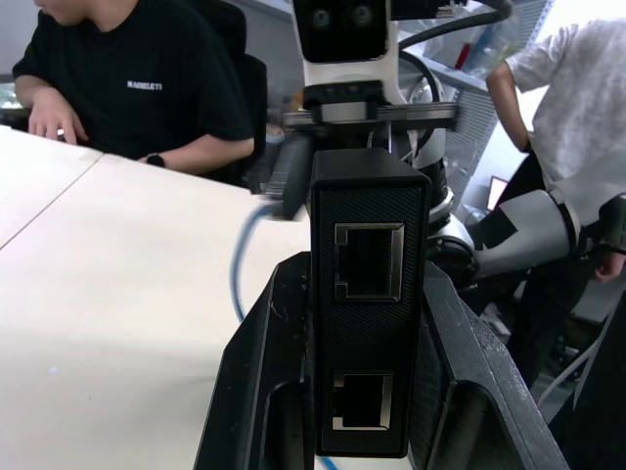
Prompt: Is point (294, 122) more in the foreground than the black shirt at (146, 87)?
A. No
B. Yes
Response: B. Yes

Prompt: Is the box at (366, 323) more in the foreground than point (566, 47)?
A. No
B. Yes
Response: B. Yes

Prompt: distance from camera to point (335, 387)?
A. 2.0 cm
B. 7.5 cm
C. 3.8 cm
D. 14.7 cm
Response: B. 7.5 cm

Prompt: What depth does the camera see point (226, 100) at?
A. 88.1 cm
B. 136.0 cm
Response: A. 88.1 cm

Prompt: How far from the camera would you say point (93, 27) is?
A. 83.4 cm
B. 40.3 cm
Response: A. 83.4 cm

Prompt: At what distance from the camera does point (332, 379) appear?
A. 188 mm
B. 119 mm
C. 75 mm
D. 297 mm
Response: C. 75 mm

